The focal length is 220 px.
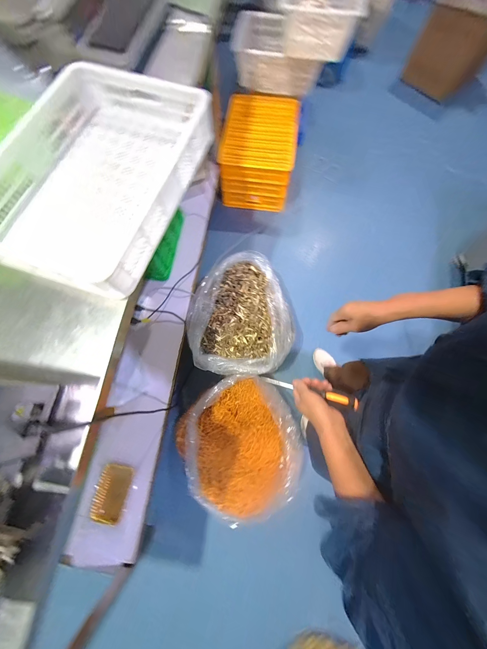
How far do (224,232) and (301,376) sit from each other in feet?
3.163

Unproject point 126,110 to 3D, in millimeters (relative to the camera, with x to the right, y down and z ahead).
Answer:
(-347, -639, 664)

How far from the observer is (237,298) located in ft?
3.417

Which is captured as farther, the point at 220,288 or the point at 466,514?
the point at 220,288

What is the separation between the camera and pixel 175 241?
113.1 centimetres

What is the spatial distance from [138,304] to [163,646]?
1.553 meters

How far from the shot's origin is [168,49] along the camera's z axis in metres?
0.830

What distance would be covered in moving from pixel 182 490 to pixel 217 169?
172.2cm

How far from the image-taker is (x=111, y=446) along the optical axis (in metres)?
0.893

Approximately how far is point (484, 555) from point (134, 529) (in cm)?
105.1

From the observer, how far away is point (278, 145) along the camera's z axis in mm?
1233

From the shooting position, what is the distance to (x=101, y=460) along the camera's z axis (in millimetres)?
861

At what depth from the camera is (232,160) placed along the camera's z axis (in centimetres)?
119.8

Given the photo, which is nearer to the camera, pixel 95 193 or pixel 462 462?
pixel 462 462

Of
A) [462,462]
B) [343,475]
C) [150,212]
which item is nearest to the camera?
[462,462]

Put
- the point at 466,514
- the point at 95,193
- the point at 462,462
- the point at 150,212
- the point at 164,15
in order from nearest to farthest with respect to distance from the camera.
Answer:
the point at 466,514
the point at 462,462
the point at 150,212
the point at 95,193
the point at 164,15

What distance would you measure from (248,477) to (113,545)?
0.530 meters

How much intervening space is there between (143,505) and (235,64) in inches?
87.15

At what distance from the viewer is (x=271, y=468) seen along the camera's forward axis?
0.917 metres

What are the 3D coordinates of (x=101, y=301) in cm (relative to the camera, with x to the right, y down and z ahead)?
(-33.8, -5.6, 52.9)

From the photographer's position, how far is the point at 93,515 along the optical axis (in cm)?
81.2

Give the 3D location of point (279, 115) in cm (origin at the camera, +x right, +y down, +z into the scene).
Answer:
(20.7, -119.2, 127.2)

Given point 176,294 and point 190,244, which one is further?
point 190,244
